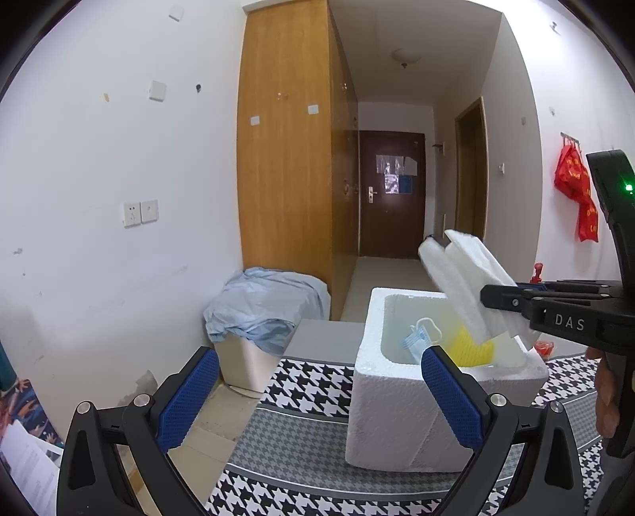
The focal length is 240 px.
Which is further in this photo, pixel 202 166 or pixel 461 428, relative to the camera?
pixel 202 166

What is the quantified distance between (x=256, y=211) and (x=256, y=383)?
3.259ft

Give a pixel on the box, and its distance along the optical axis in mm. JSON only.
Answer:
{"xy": [397, 421], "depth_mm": 172}

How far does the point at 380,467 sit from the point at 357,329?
333 mm

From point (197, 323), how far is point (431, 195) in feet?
11.79

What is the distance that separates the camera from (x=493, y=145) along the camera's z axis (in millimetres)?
1393

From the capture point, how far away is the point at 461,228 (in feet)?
7.97

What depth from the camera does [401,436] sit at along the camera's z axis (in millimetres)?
178

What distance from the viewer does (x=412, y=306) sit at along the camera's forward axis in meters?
0.30

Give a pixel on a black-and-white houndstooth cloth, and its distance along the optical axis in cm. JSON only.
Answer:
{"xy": [310, 385], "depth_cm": 36.2}

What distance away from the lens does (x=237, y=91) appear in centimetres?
115.8

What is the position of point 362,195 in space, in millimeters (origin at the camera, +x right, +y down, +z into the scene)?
(663, -1243, 3618)

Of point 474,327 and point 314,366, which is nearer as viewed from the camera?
point 474,327

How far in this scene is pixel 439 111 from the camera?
2636 millimetres

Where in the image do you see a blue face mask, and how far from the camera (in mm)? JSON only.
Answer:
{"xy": [417, 337], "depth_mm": 279}

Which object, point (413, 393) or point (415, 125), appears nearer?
point (413, 393)

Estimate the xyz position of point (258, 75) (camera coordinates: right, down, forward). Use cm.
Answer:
(-38.4, -125.6, 111.3)

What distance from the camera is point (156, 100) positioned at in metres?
0.63

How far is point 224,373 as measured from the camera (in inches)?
48.72

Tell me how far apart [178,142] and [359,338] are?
3.516 feet
